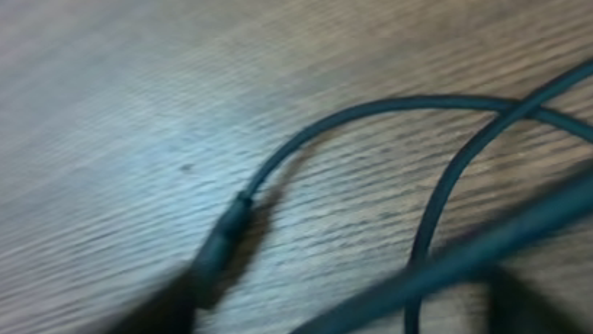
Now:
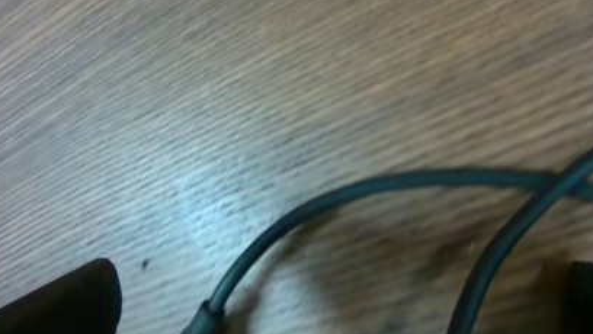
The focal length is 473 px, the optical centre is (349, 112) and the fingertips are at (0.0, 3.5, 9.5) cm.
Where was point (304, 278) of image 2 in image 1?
[318, 179]
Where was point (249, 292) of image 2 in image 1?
[272, 191]
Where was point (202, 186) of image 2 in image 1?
[238, 107]
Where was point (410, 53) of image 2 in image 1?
[415, 6]
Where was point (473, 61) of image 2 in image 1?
[463, 14]
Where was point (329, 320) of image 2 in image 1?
[336, 211]
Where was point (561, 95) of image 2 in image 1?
[529, 41]
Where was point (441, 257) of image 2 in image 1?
[428, 163]
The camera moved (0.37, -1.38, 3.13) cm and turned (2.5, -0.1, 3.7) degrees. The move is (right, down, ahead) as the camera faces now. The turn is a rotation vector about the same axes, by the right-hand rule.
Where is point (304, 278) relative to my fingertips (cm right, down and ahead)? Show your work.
Match in image 1: (318, 179)
Lens distortion: small
With the camera's turn undone = (318, 179) rotated by (-2.5, 0.1, -3.7) degrees = (324, 202)
Shift in y = 202 - 278 = -76 px
Pixels from centre = 202 - 112 = 90 px
Depth = (focal length × move down - pixels from centre × move ahead) / shift = (473 × (-1.38) - 90 × 3.13) / (-76) = (-652.74 - 281.7) / (-76) = -934.44 / (-76) = 12.3 cm
Right of the camera = (x - centre x) × depth / focal length = (304 - 349) × 12.3 / 473 = -1.2 cm
Down from the camera = (y - centre y) × depth / focal length = (278 - 112) × 12.3 / 473 = 4.3 cm
Offset = (right, down, depth) - fingertips = (-1.2, 4.3, 12.3) - (0.0, 3.5, 9.5) = (-1.2, 0.8, 2.8) cm
Between the fingers? no
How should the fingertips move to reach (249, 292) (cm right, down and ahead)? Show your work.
Match in image 1: (272, 191)
Lens distortion: small
With the camera's turn undone = (272, 191) rotated by (-2.5, 0.1, -3.7) degrees = (278, 217)
Shift in y = 217 - 292 = -75 px
Pixels from centre = 217 - 112 = 105 px
Depth = (focal length × move down - pixels from centre × move ahead) / shift = (473 × (-1.38) - 105 × 3.13) / (-75) = (-652.74 - 328.65) / (-75) = -981.39 / (-75) = 13.1 cm
Right of the camera = (x - centre x) × depth / focal length = (249 - 349) × 13.1 / 473 = -2.8 cm
Down from the camera = (y - centre y) × depth / focal length = (292 - 112) × 13.1 / 473 = 5.0 cm
Offset = (right, down, depth) - fingertips = (-2.8, 5.0, 13.1) - (0.0, 3.5, 9.5) = (-2.8, 1.5, 3.6) cm
Between the fingers? no
